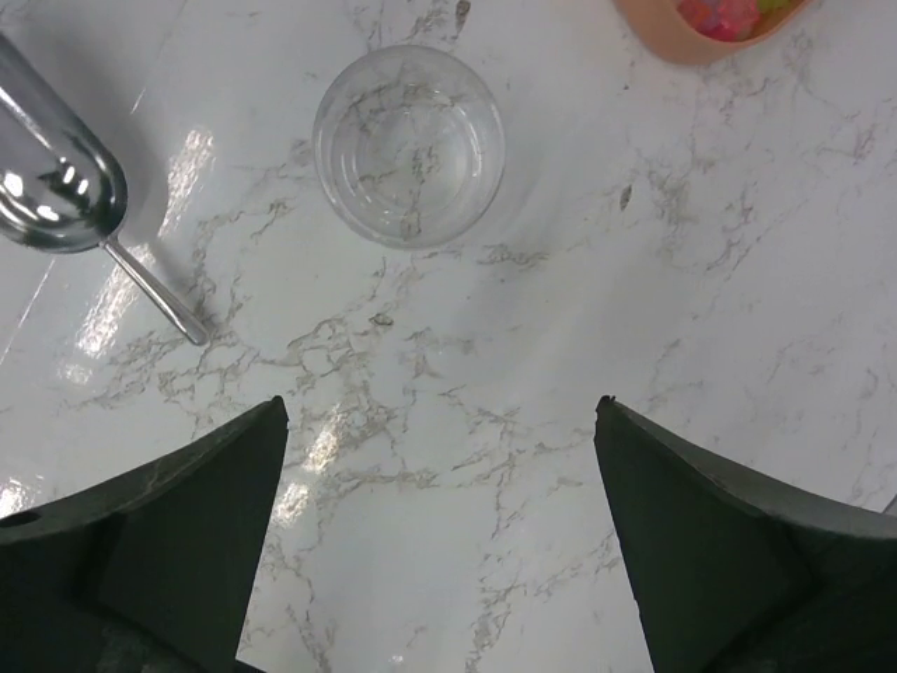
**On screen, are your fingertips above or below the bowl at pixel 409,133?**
Below

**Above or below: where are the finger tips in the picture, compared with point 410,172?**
Below

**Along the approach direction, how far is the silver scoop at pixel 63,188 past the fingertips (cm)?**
~12.0 centimetres

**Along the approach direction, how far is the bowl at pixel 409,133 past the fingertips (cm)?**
~18.4 centimetres

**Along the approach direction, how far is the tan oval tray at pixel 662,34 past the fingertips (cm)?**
~20.3 centimetres

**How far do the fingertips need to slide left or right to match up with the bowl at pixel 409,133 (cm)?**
Left 1.6 centimetres

